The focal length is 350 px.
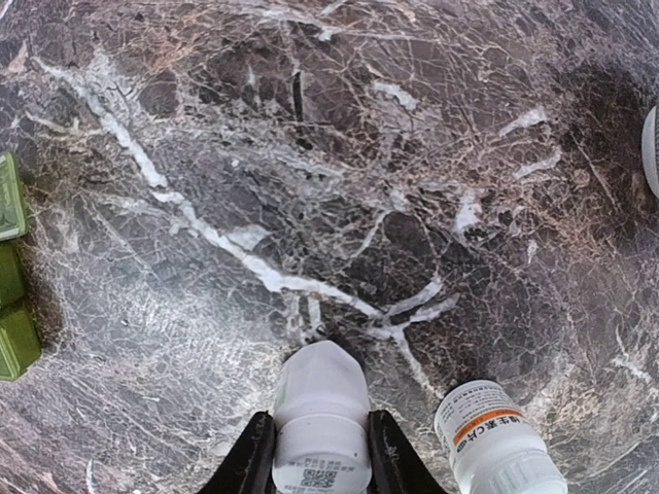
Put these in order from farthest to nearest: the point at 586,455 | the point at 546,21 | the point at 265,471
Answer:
the point at 586,455
the point at 546,21
the point at 265,471

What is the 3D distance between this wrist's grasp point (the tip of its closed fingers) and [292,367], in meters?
0.024

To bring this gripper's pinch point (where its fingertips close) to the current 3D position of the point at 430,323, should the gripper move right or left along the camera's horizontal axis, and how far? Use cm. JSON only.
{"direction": "right", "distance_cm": 4.0}

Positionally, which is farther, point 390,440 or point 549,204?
point 549,204

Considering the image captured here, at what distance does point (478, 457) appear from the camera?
0.294 feet

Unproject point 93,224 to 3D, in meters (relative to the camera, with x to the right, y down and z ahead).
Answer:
(-0.087, -0.009, 0.116)

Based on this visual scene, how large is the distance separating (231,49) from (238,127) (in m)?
0.028

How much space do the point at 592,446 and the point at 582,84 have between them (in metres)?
0.185

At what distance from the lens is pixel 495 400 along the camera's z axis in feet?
0.358

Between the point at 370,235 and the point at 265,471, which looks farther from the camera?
the point at 370,235

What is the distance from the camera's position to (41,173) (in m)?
0.113

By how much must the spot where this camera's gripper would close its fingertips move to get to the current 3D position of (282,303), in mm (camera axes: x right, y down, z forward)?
(-13, -33, 27)

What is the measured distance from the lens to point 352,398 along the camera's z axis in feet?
0.306

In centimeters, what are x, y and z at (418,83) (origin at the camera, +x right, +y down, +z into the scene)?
(3.3, -5.4, 10.5)

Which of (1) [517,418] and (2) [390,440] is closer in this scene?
(2) [390,440]

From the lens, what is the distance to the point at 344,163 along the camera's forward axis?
11.1cm

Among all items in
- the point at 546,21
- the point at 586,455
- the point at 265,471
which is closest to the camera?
the point at 265,471

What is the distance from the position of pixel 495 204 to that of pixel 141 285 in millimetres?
132

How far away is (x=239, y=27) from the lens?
0.336 ft

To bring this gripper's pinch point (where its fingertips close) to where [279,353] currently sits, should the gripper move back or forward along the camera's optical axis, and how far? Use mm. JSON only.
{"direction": "forward", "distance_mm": 31}

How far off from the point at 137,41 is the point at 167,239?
7.5cm

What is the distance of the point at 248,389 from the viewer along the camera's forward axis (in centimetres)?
12.8

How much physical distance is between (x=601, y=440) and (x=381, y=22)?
23.5 cm

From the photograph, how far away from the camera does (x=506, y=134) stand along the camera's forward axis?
0.108 metres

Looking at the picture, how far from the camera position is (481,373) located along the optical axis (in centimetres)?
12.5

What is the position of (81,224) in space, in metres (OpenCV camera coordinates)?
(-0.093, -0.009, 0.116)

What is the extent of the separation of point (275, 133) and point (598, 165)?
126 millimetres
